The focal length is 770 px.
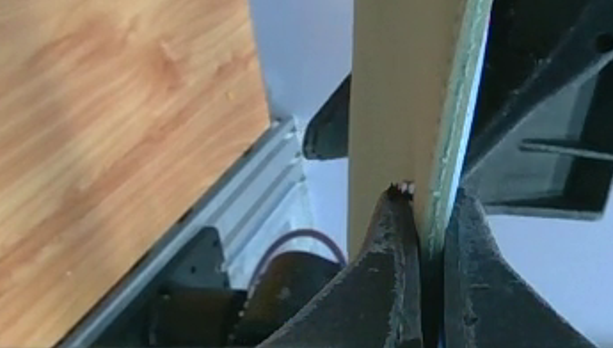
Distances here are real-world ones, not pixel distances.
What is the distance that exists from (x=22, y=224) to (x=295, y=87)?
0.392 meters

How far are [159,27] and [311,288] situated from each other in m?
0.228

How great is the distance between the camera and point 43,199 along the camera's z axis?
48.9cm

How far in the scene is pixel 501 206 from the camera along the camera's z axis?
0.250 metres

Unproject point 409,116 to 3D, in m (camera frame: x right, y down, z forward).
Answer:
(0.018, -0.010, 0.130)

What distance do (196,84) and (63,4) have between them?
0.167 metres

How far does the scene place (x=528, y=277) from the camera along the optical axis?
0.829 metres

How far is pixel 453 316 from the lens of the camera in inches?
3.45

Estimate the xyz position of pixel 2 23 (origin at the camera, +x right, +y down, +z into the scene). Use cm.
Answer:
(-16.5, -8.4, 45.4)

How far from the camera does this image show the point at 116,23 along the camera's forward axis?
547mm

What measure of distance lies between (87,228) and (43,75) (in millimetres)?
103

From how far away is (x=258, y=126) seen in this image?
0.759 meters

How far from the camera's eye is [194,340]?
56.1 centimetres

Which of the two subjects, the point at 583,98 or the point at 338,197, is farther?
the point at 338,197

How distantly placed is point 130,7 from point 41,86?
0.358 feet

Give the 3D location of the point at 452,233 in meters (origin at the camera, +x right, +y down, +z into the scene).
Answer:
(0.022, 0.009, 0.116)

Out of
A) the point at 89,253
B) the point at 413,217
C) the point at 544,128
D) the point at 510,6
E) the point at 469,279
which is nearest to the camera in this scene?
the point at 469,279

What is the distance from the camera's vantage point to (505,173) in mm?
242

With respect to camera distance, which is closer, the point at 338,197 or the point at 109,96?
the point at 109,96

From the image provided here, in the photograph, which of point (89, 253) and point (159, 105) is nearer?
point (89, 253)

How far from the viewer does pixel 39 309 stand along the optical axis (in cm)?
48.7

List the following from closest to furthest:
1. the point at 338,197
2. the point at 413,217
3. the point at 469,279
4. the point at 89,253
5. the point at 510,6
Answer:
the point at 469,279 → the point at 413,217 → the point at 510,6 → the point at 89,253 → the point at 338,197

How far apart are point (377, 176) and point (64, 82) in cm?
38.4
